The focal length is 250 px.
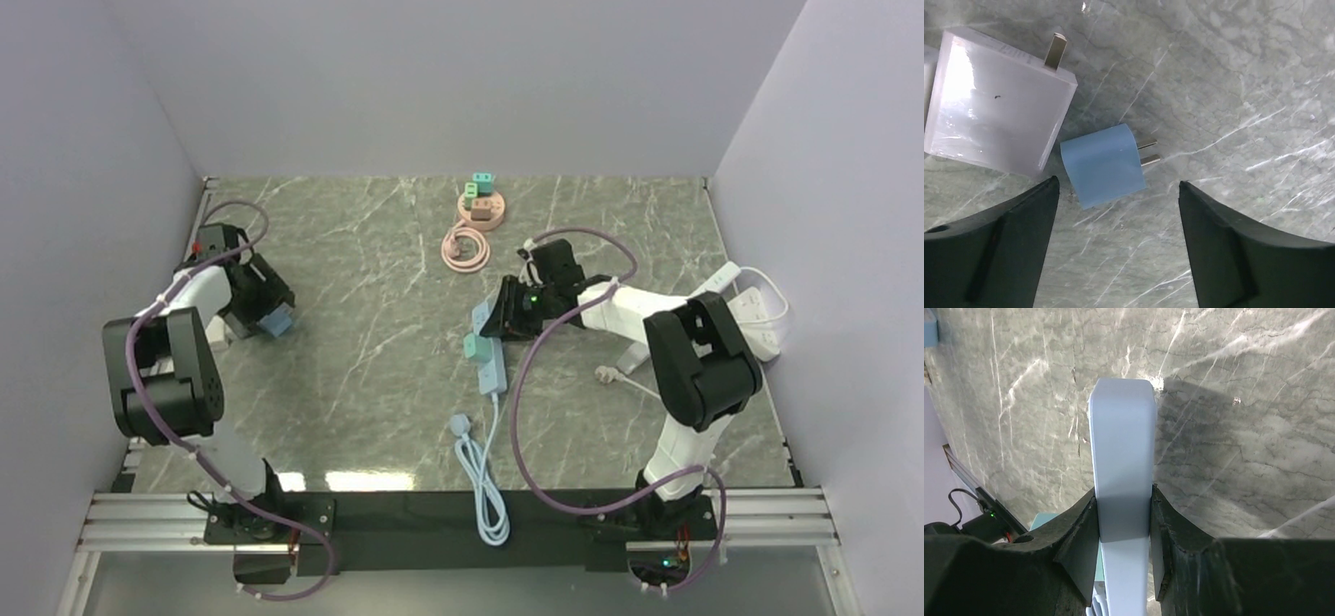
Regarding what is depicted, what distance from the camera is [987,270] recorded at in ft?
0.246

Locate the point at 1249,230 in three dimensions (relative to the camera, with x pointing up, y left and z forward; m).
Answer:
(-0.023, -0.037, 0.077)

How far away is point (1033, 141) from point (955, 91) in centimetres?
3.8

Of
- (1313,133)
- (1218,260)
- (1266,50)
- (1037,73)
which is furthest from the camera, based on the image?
(1313,133)

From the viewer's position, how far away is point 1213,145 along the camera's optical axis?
0.191 m

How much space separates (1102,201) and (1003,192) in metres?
0.068

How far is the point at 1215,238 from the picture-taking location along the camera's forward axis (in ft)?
0.290

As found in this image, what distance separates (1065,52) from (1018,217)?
8.7 centimetres

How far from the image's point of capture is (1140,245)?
0.226 m

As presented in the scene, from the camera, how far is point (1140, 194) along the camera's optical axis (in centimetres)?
19.6

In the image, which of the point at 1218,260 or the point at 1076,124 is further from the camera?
the point at 1076,124

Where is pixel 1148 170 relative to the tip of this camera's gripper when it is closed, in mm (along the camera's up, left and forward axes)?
(6, -21, 37)

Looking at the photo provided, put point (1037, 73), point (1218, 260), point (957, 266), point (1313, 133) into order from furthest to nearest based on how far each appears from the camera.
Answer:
point (1313, 133), point (1037, 73), point (1218, 260), point (957, 266)

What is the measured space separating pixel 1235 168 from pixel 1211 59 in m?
0.097

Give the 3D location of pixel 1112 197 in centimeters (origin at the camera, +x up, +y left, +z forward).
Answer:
(-2.6, 1.0, 15.4)

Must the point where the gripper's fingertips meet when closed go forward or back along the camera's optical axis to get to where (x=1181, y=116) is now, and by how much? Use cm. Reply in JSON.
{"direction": "forward", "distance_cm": 2.2}

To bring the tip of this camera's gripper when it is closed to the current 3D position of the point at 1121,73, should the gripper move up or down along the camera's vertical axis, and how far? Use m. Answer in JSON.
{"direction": "up", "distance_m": 0.066}

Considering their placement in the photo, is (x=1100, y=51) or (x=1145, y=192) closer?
(x=1100, y=51)

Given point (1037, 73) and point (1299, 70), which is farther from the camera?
point (1299, 70)

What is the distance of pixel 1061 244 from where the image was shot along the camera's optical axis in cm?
20.0

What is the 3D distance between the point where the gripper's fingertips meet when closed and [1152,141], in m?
0.041

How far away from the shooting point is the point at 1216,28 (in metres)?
0.148

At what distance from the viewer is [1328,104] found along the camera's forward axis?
0.202m

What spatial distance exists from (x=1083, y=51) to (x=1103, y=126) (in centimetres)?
4.5

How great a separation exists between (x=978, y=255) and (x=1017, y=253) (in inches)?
1.02

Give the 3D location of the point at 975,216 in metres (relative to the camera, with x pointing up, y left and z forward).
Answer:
(-0.022, 0.055, 0.089)

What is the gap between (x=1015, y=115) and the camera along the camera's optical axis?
0.375 ft
